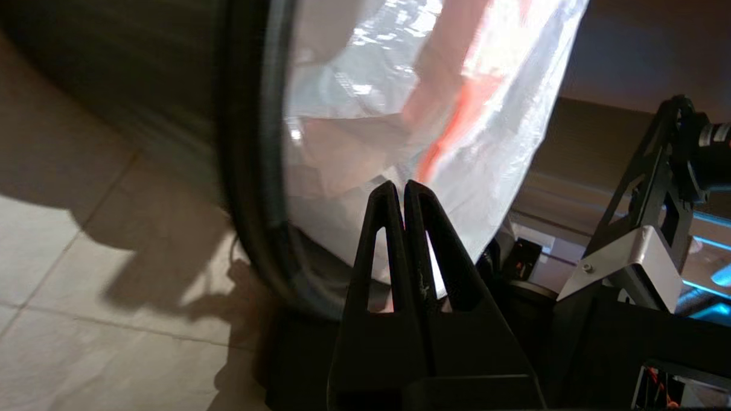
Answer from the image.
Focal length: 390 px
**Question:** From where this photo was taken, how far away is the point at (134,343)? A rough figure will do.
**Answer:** It's roughly 40 cm from the lens.

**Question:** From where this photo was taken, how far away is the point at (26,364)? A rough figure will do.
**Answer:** It's roughly 32 cm from the lens.

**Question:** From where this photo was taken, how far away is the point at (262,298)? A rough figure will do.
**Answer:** It's roughly 56 cm from the lens.

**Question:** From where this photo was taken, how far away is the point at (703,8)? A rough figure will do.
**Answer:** It's roughly 91 cm from the lens.

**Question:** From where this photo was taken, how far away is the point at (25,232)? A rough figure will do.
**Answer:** It's roughly 29 cm from the lens.

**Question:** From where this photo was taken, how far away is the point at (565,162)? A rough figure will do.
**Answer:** It's roughly 123 cm from the lens.

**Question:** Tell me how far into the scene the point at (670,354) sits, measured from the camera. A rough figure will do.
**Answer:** Around 34 cm.

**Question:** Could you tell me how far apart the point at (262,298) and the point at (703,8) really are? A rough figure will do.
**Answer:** Close to 116 cm.

